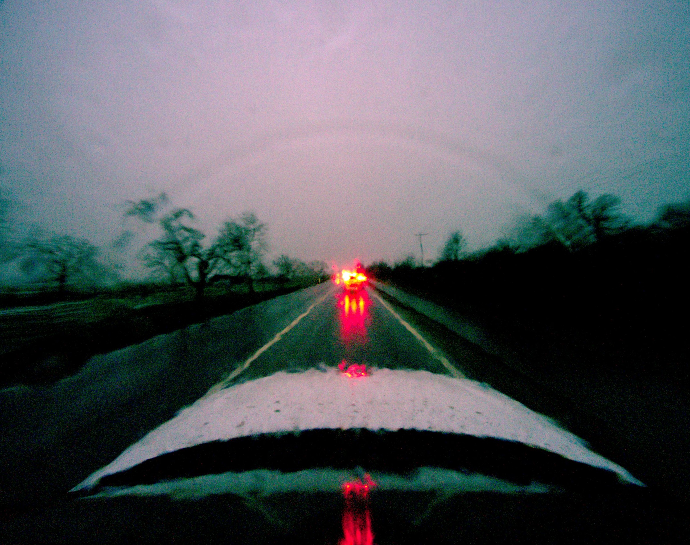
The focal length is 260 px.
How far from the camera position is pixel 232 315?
36.0 ft

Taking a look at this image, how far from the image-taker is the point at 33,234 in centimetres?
1875

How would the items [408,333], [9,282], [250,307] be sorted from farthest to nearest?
1. [9,282]
2. [250,307]
3. [408,333]

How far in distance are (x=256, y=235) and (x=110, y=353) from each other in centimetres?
3318

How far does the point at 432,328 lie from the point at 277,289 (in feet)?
89.6

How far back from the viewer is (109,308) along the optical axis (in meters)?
23.4

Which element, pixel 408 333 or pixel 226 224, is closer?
pixel 408 333

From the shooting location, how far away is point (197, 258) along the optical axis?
25.5 metres

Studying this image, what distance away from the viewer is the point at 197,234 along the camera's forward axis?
2247cm

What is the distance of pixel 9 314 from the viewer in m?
21.8

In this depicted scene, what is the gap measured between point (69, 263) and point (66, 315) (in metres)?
27.6

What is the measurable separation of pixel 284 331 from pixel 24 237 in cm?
2512

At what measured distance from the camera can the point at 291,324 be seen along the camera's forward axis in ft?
25.2

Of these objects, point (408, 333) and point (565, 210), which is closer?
point (408, 333)

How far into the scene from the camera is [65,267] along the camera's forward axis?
37.4m

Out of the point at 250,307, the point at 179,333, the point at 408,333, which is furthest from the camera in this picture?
the point at 250,307

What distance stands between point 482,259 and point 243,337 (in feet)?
38.0

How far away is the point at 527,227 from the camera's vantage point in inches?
364

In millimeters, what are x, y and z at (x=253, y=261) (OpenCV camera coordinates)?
(-13940, -1312, 37248)

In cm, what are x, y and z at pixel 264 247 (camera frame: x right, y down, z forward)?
(-1200, -331, 3631)

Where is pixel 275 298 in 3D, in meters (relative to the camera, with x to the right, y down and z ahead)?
(-5.02, 1.85, 17.30)

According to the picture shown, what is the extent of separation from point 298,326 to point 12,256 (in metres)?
24.6

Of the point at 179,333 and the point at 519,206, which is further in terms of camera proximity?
the point at 519,206
